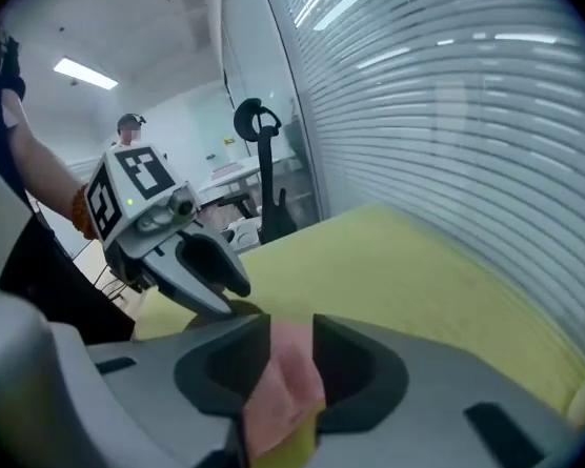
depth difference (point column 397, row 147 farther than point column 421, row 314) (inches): 5.1
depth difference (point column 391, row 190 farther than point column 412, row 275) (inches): 5.8
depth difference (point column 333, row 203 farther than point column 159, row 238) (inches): 21.4
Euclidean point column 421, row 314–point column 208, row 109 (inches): 159.2
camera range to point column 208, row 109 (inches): 101.0
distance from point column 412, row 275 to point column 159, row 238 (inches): 12.0
